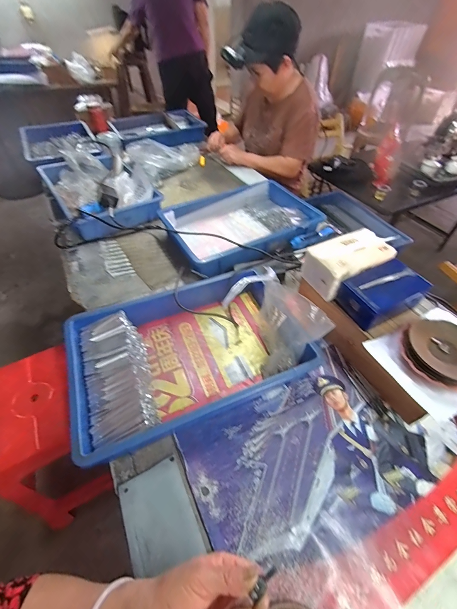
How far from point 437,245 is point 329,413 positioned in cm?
170.1

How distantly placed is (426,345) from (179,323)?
0.474 metres

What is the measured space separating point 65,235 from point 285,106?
2.993 feet

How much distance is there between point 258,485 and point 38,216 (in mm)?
2129

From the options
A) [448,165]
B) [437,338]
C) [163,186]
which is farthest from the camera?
[448,165]

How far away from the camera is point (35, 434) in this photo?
0.620m

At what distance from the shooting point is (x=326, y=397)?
52.5cm

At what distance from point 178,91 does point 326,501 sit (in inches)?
95.43

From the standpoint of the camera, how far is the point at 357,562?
14.76 inches

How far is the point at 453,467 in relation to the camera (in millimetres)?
454

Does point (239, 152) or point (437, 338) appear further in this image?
point (239, 152)

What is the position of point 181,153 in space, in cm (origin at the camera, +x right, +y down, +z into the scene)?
(-20.0, -64.8, 117.1)

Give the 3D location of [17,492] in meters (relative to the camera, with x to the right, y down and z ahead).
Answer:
(-0.506, 0.451, 0.654)

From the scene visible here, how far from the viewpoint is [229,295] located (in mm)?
432

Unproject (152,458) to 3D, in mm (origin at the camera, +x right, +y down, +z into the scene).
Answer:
(-126, 255, 451)

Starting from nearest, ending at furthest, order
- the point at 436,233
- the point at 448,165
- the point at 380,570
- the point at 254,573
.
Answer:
the point at 254,573
the point at 380,570
the point at 448,165
the point at 436,233

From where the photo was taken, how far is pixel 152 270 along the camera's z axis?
760 mm

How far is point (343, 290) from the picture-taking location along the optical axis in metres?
0.530

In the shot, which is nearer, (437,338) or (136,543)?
(136,543)

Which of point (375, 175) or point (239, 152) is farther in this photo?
point (375, 175)

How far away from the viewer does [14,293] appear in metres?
1.464

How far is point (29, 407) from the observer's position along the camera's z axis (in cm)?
66.3

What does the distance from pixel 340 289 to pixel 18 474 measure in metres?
0.803
